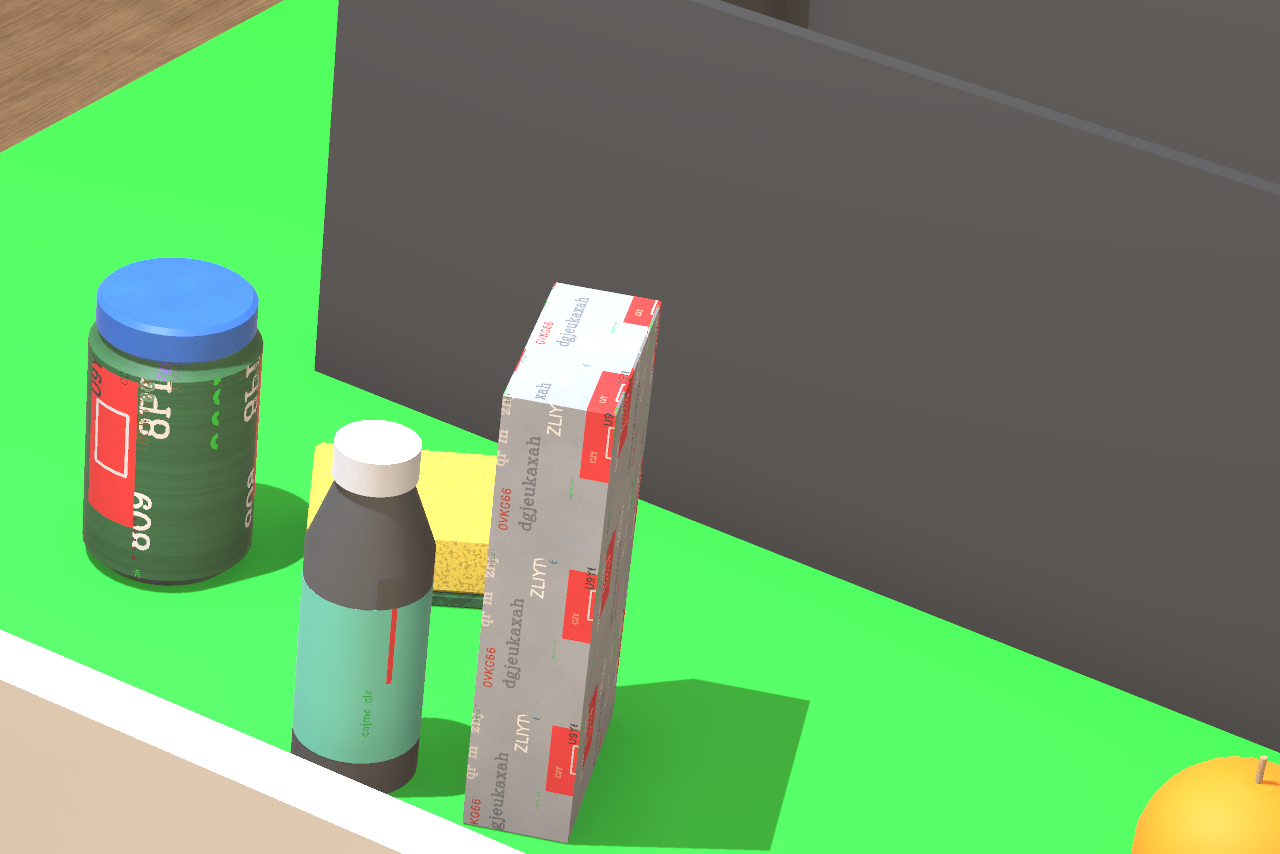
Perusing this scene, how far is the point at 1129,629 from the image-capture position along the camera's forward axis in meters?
1.409

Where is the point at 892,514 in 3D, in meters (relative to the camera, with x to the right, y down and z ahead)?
(0.099, 0.034, 1.445)

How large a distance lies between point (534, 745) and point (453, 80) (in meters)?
0.316

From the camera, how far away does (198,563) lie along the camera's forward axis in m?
1.409

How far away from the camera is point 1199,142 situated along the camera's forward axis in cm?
175.9

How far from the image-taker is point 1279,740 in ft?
4.570

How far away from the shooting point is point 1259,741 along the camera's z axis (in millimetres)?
1398

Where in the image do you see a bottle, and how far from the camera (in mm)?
(366, 611), 1271 mm

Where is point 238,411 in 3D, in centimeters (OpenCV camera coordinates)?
(-15.0, -0.6, 138.7)

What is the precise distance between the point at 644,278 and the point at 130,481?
0.725 ft

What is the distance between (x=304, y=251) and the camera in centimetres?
166.5

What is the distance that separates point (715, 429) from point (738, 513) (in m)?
0.037

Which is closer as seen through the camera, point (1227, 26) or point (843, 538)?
point (843, 538)

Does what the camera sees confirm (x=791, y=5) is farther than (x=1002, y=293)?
Yes

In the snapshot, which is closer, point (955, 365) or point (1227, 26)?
point (955, 365)

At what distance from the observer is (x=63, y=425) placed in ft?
4.962

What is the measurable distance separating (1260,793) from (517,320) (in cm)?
40.0

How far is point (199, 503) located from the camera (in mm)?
1395
